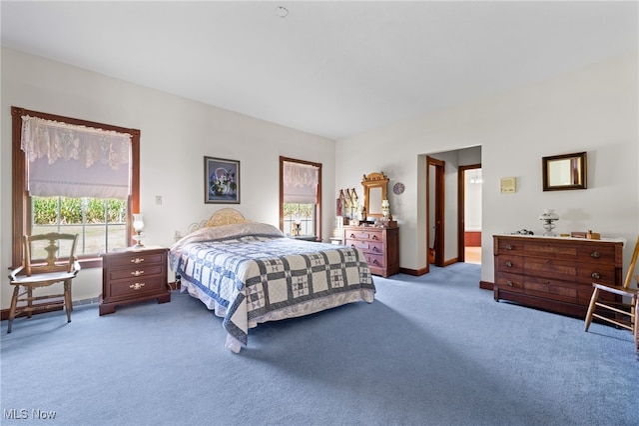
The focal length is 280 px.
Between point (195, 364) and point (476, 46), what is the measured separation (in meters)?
4.04

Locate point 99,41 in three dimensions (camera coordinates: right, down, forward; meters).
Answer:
(-2.30, -1.79, 2.90)

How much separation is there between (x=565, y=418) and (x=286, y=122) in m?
5.28

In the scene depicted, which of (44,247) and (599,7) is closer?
(599,7)

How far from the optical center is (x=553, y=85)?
3680 millimetres

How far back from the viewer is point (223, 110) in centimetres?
477

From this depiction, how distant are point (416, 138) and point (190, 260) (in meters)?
4.35

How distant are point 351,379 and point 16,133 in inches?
170

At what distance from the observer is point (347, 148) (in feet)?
21.2

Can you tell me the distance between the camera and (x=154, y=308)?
3373 millimetres

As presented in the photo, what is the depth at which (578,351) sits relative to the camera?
235 centimetres

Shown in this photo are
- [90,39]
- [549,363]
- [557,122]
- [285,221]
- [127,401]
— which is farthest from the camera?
[285,221]

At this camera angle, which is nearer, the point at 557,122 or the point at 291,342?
the point at 291,342

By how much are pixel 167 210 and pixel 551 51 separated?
530cm

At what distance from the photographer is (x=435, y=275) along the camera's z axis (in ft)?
17.1

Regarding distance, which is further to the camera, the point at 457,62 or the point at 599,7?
the point at 457,62

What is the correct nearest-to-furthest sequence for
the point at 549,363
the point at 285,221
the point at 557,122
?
1. the point at 549,363
2. the point at 557,122
3. the point at 285,221

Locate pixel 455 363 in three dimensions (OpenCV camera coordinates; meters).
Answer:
(1.06, 1.17, 2.16)

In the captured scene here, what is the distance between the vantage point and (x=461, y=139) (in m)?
4.60

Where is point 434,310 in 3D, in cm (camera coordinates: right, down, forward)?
(139, 118, 335)

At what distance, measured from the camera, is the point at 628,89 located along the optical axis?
3186mm

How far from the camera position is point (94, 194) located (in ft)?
11.8

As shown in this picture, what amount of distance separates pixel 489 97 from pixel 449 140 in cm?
82
